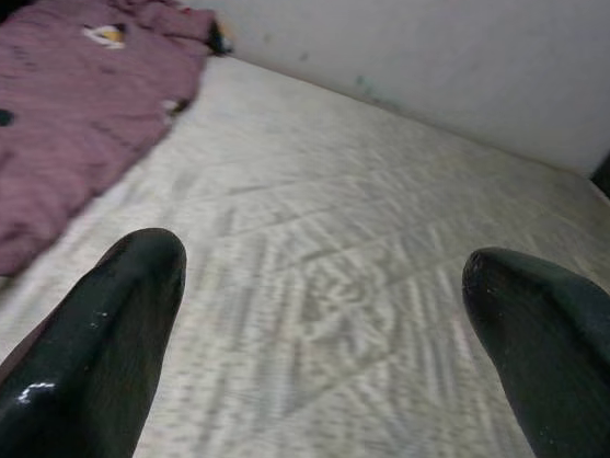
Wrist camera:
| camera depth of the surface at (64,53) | 0.915 m. |
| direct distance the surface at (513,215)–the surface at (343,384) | 0.752 m. |
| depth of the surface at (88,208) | 0.629 m. |
